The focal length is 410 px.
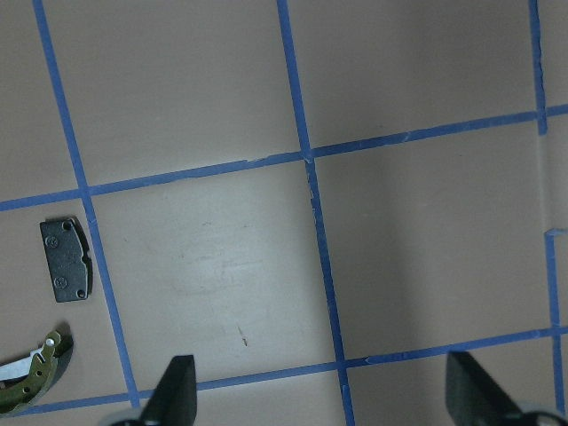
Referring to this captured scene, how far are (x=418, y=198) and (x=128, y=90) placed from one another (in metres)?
0.321

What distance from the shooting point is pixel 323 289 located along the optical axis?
0.452 metres

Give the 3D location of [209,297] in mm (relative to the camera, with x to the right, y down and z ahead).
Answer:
(-85, 92, 456)

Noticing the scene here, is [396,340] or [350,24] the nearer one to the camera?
[350,24]

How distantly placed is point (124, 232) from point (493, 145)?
400 millimetres

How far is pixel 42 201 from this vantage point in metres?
0.441

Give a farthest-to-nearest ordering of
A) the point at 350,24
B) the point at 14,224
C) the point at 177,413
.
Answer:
the point at 14,224
the point at 350,24
the point at 177,413

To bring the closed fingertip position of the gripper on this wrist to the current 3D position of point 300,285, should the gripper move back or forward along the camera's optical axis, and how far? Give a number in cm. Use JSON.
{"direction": "forward", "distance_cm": 29.1}

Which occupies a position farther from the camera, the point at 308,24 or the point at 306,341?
the point at 306,341

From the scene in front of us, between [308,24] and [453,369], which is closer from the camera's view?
[453,369]

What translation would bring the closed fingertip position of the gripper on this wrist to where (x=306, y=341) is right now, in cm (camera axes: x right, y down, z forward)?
(1.0, 8.5, 30.2)

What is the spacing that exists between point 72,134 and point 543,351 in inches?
22.21

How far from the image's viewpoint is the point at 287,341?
0.462 m

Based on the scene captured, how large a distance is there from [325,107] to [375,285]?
198 millimetres

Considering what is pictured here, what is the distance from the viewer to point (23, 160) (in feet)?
1.424

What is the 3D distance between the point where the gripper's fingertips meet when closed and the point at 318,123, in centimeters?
30.5

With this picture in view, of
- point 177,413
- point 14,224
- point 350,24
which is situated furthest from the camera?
point 14,224

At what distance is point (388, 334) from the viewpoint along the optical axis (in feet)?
1.507

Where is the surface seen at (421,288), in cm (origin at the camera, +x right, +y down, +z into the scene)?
(14.7, 8.1, 45.1)

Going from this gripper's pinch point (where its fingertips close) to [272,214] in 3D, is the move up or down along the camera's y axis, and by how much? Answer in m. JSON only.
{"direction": "up", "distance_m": 0.058}

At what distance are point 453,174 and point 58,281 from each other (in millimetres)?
437

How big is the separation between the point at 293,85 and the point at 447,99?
0.158 metres

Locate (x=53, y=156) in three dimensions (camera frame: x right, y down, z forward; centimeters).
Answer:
(-24.5, -6.1, 43.3)

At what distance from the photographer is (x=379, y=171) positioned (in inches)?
16.97

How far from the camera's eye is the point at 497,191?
432 millimetres

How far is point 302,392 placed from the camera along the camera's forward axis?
472mm

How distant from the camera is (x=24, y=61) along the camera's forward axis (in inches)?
16.47
